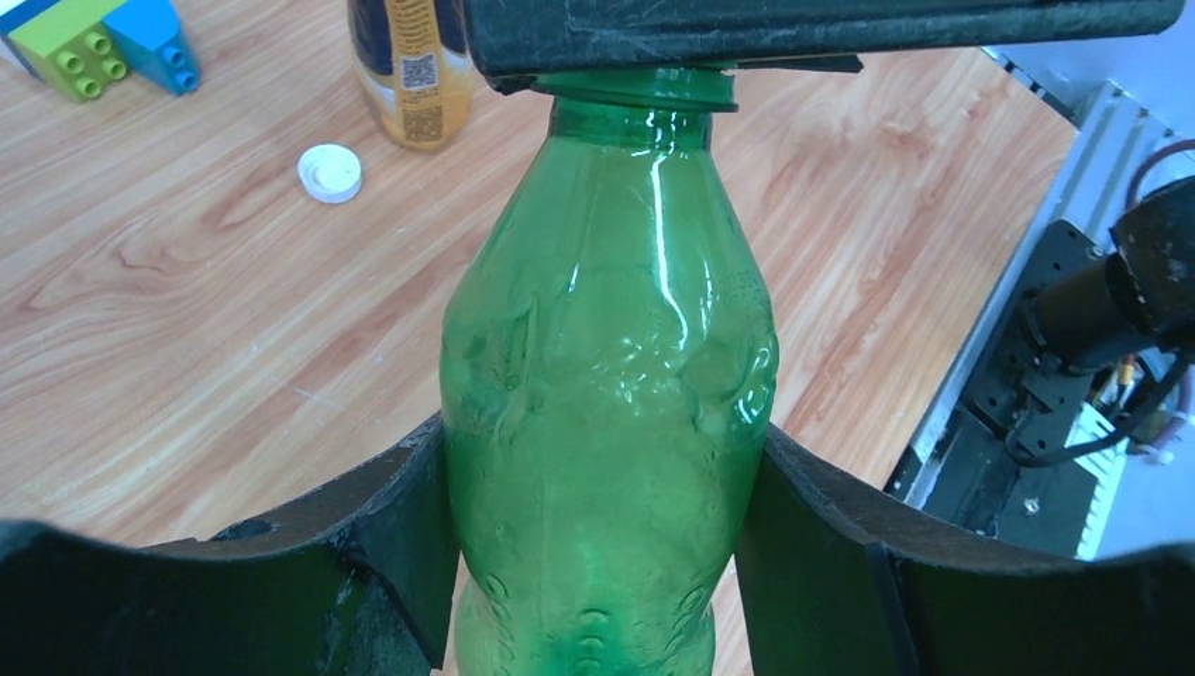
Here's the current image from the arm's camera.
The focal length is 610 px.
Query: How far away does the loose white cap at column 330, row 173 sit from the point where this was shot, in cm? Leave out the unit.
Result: 31.8
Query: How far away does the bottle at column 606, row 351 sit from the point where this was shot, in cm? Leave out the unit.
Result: 9.3
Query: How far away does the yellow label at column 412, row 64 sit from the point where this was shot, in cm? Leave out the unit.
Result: 28.4
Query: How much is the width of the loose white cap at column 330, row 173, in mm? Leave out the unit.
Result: 31
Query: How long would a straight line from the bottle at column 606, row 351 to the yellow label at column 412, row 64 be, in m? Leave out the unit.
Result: 0.250
